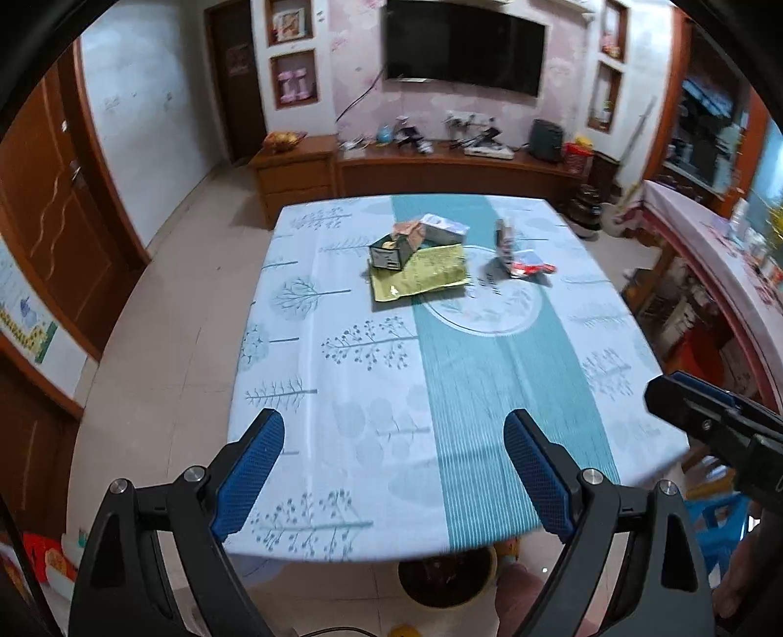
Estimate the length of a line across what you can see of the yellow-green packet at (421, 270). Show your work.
Physical size: about 14.4 cm
Endpoints: (371, 282), (465, 261)
Apparent size = sqrt((465 - 371)^2 + (282 - 261)^2) = 96 px
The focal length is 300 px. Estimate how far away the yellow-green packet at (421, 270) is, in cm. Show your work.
Distance = focal length * physical size / apparent size = 300 * 14.4 / 96 = 45.0 cm
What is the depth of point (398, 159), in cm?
156.2
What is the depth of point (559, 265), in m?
0.49
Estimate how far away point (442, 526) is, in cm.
25.3
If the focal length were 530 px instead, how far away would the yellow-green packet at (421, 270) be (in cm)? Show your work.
Distance = focal length * physical size / apparent size = 530 * 14.4 / 96 = 79.5 cm
